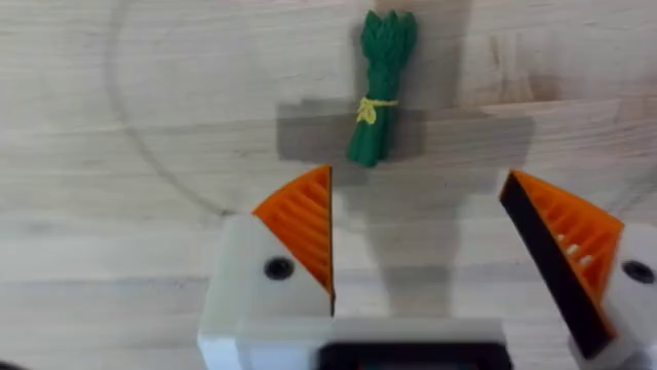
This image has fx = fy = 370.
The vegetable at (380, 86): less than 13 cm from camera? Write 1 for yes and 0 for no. 0
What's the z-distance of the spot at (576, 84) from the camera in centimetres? 25.3 cm
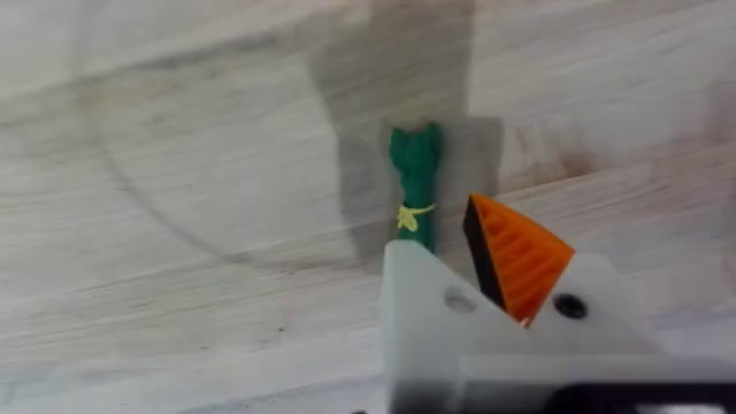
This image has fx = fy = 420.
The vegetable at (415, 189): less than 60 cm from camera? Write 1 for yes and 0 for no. 1
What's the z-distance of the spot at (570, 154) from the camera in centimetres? 28.2 cm
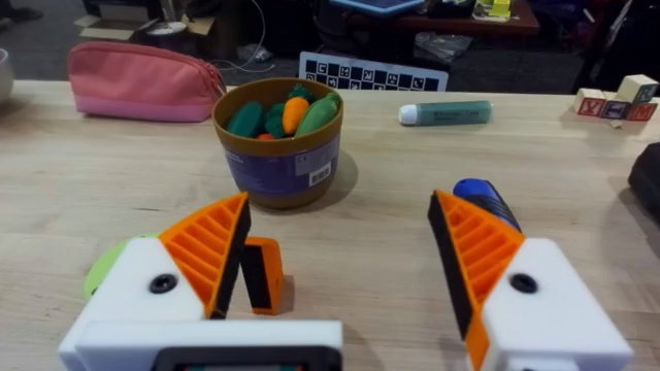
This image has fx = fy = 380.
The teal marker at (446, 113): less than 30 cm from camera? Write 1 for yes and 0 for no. 0
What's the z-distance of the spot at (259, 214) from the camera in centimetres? 41.2 cm
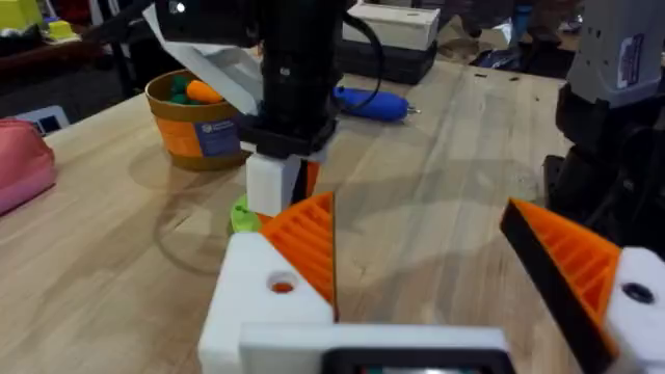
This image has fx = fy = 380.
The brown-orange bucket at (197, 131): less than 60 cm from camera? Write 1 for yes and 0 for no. 1
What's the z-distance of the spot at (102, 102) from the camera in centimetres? 272.1 cm
